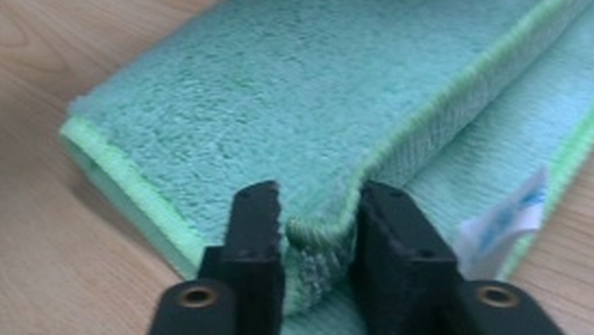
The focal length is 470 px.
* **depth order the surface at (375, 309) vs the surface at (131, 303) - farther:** the surface at (131, 303)
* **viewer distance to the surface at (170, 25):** 20.7 cm
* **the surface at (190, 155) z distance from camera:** 12.0 cm
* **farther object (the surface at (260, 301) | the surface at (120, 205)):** the surface at (120, 205)
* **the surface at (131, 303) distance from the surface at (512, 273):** 9.2 cm
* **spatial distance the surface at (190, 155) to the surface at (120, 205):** 3.3 cm
